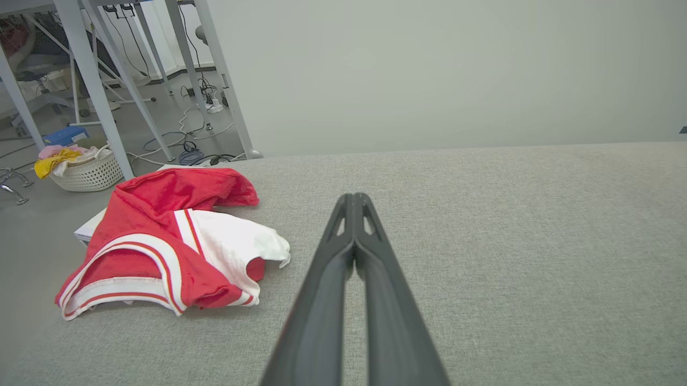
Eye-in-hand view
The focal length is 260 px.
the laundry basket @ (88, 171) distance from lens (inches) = 40.2
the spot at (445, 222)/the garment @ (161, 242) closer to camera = garment @ (161, 242)
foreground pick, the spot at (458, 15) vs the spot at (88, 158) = spot at (458, 15)
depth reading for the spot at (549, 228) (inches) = 10.9
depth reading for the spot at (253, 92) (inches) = 25.4
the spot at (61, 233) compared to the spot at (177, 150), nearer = spot at (61, 233)
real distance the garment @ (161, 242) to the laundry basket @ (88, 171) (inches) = 45.0
